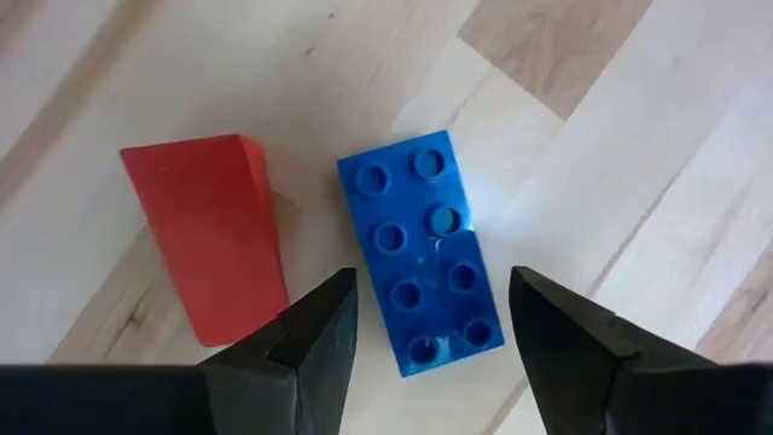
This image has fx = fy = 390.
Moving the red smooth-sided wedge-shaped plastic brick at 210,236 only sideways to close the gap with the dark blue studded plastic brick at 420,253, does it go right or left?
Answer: Right
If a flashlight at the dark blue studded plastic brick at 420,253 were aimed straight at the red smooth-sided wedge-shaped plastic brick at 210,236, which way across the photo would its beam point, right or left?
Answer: Left
